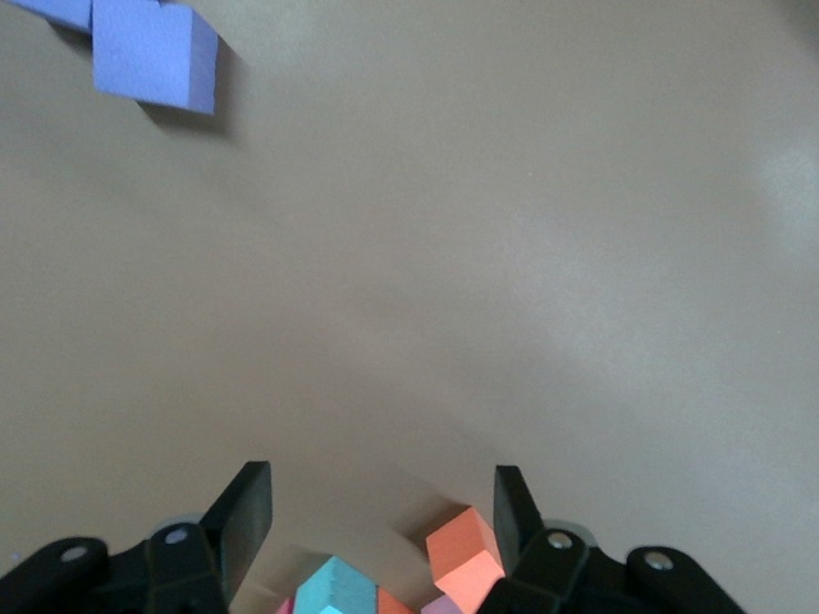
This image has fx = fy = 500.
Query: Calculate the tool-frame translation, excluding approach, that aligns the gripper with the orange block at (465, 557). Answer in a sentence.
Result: Move the gripper 5.7 cm to the right and 18.7 cm down.
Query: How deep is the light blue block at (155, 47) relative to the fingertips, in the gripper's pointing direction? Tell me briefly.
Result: That'd be 16.7 cm.
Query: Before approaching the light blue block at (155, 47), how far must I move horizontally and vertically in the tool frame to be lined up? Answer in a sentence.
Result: It's 15.4 cm to the left and 21.6 cm up in the gripper's frame.
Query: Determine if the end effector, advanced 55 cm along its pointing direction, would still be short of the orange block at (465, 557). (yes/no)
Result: No.
